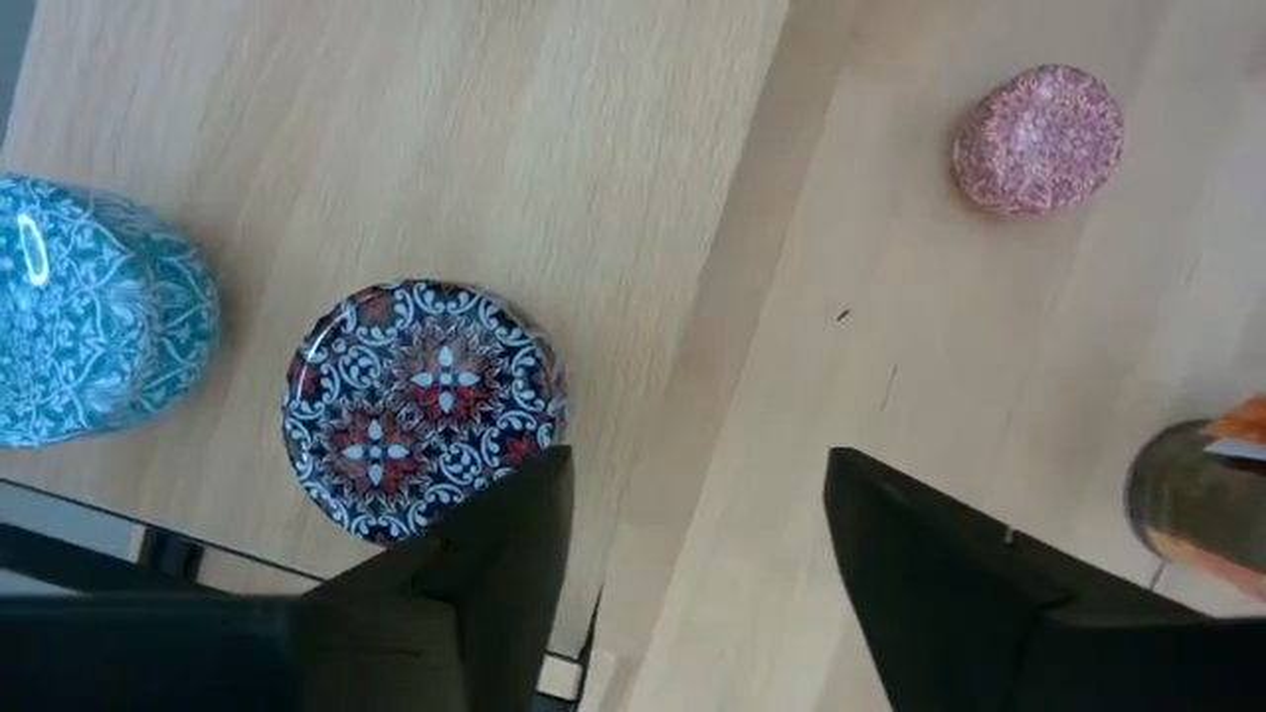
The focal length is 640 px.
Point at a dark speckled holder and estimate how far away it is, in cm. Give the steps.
Pixel: (424, 408)
Opposite edges: (295, 472), (525, 323)
Size in the image = sqrt((525 - 295)^2 + (472 - 323)^2) = 274 px
Physical size ≈ 6.2 cm
Depth = focal length * physical size / size in the image = 640 * 6.2 / 274 = 14.5 cm
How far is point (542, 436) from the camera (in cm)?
13.9
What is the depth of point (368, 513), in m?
0.14
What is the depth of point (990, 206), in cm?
30.0
